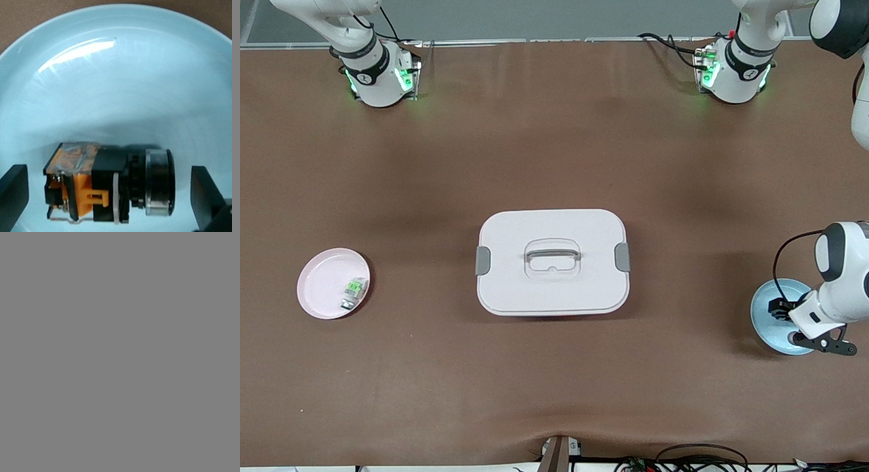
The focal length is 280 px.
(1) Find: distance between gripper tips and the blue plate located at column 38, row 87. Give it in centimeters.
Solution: ~6.9 centimeters.
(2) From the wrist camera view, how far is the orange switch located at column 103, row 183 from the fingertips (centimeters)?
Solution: ~2.8 centimeters.
